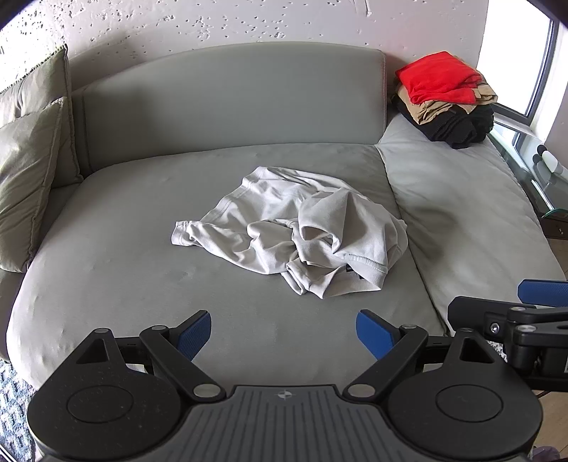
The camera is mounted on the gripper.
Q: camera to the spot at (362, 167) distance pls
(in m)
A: 0.527
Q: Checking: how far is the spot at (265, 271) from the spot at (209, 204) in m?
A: 0.188
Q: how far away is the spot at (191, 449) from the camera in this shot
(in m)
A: 0.040
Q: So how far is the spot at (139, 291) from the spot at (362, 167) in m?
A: 0.481
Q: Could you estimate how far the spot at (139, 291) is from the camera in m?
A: 0.344
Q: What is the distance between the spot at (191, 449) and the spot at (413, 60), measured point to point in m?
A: 0.882
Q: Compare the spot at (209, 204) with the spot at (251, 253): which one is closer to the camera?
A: spot at (251, 253)
